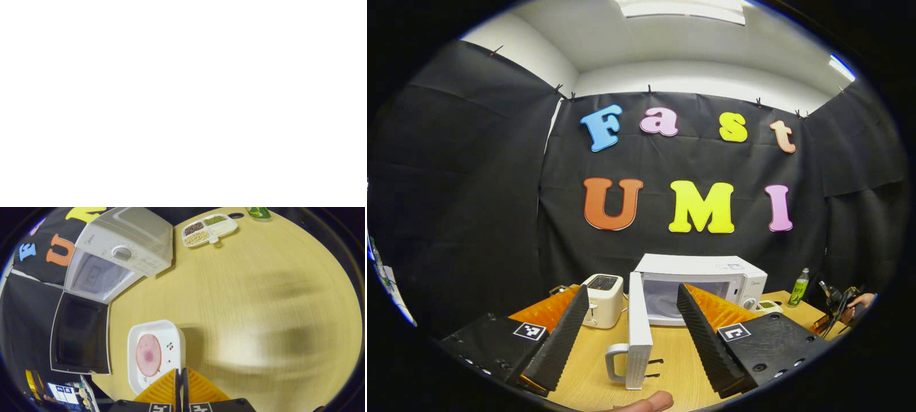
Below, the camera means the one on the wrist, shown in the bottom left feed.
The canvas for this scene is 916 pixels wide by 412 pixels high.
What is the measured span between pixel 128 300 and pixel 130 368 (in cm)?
27.9

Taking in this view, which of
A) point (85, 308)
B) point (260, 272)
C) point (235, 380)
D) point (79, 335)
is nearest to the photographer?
point (235, 380)

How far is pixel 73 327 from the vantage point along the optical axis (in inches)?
13.91

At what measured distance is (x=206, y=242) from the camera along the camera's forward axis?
0.852 ft

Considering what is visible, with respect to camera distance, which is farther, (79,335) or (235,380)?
(79,335)

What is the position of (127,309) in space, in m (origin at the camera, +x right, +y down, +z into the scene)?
(-0.192, -0.003, 0.402)

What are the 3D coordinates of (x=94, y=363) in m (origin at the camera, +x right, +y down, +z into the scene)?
(-0.327, 0.220, 0.336)

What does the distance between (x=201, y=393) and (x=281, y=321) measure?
0.487ft

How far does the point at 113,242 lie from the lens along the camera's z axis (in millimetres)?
185

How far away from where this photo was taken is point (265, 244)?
17.7cm

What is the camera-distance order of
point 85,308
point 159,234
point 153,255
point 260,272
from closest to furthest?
point 260,272 < point 153,255 < point 159,234 < point 85,308

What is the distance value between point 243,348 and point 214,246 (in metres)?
0.248

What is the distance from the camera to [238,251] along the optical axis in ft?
0.693

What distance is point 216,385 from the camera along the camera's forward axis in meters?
0.157

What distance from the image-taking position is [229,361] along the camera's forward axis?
0.531 feet

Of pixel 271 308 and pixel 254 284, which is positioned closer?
pixel 271 308

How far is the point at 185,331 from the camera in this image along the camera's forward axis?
0.749ft

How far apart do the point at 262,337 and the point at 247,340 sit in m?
0.022

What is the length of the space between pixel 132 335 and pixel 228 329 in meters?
0.178

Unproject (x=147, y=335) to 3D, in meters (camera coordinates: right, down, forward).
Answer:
(-0.064, 0.054, 0.217)

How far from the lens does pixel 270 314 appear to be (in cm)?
14.8

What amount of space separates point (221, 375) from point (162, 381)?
102 millimetres

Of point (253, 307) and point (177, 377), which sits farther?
point (253, 307)
